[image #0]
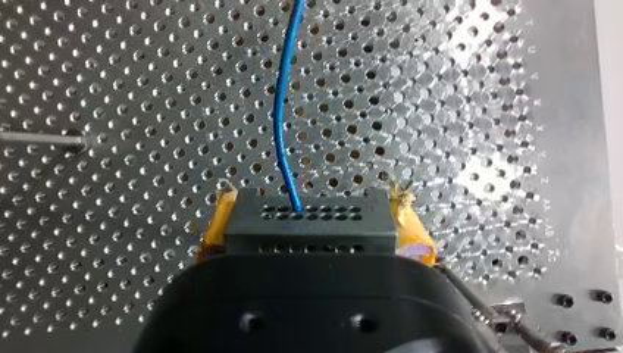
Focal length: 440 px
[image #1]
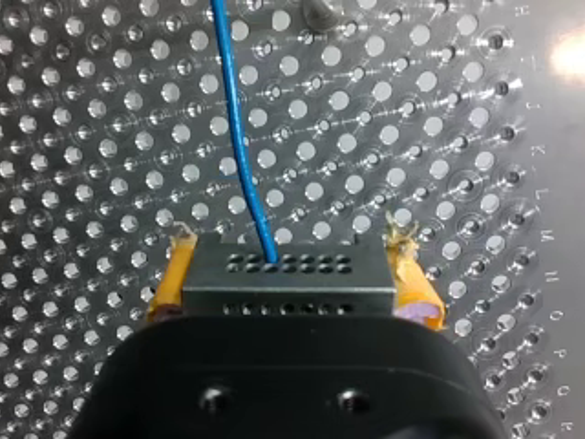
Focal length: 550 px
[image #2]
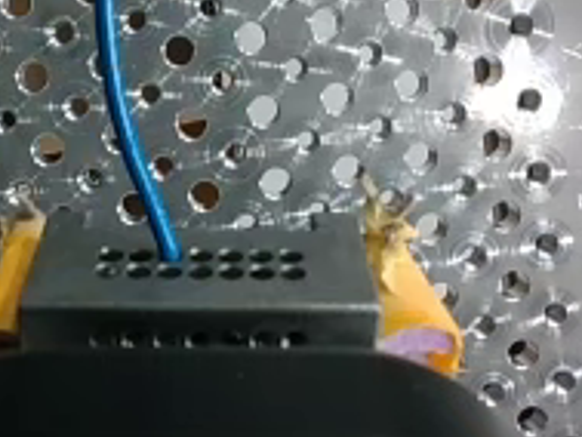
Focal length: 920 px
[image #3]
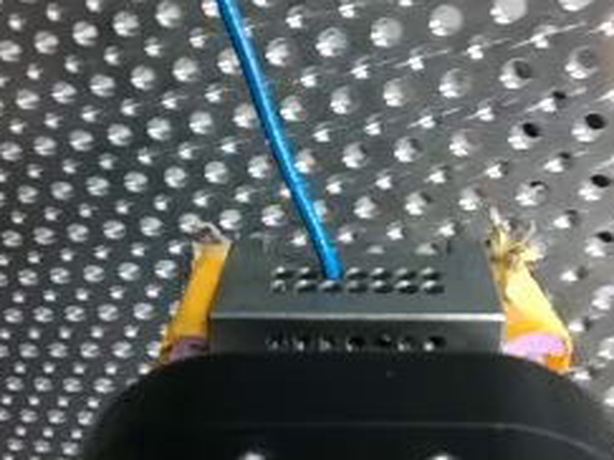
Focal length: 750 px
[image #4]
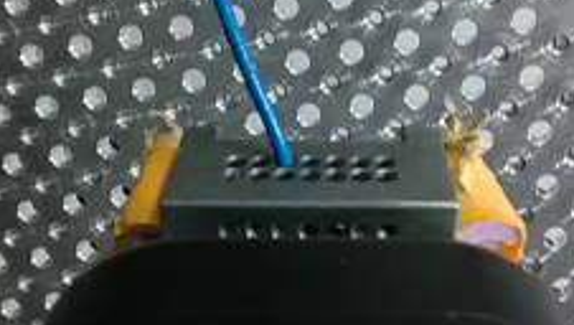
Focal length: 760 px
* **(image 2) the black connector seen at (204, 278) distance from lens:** 11 cm
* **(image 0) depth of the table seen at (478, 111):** 34 cm
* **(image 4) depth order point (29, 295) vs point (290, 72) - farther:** Point (29, 295)
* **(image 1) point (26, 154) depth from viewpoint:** 29 cm
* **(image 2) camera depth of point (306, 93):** 25 cm
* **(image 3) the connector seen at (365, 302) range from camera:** 11 cm
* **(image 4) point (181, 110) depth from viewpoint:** 29 cm
